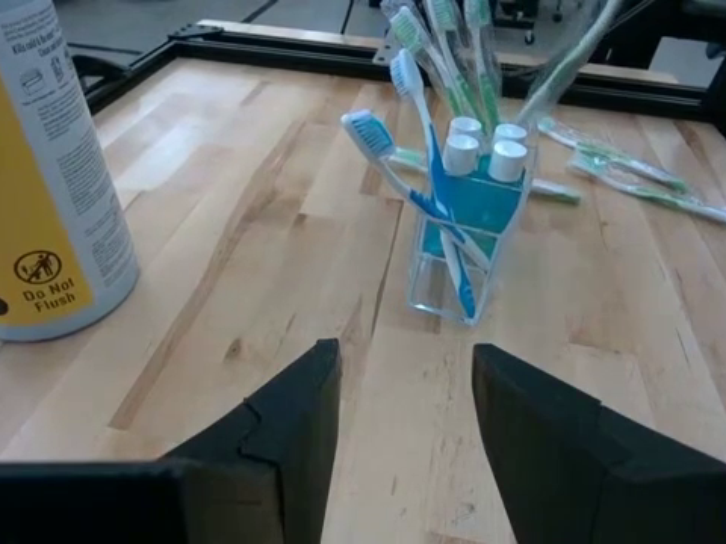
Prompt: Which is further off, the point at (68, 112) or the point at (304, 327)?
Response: the point at (304, 327)

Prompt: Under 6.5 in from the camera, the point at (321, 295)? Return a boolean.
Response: false

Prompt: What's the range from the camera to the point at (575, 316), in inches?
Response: 13.7 in

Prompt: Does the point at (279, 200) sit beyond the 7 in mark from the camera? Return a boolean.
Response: true

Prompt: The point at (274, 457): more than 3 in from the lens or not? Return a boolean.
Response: false

